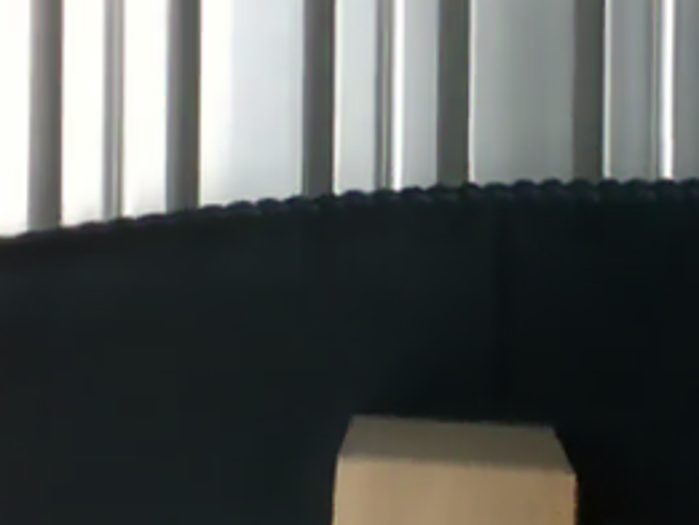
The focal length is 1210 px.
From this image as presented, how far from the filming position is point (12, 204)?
14.16 inches

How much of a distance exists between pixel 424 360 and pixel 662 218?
3.16 inches

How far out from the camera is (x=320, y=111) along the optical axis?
353 millimetres

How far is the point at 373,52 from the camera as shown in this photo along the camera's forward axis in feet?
1.15

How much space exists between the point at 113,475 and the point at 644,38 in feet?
0.65

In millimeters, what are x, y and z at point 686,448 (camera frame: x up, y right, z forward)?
(-54, 97, 346)

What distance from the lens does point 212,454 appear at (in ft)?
1.17

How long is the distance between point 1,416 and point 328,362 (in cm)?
9.5

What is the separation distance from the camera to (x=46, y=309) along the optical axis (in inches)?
14.05

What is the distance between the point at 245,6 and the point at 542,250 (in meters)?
0.11

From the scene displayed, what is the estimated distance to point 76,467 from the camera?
35.9cm

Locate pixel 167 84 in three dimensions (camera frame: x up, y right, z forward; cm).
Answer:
(5.2, -5.3, 35.5)

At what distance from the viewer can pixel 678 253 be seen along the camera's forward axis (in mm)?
343

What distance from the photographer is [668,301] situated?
0.34 meters

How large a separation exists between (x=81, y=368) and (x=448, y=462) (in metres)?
0.12

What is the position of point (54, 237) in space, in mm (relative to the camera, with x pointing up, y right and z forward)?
(8, -84, 354)

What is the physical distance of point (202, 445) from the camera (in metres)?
0.36

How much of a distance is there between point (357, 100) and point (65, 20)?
88 mm
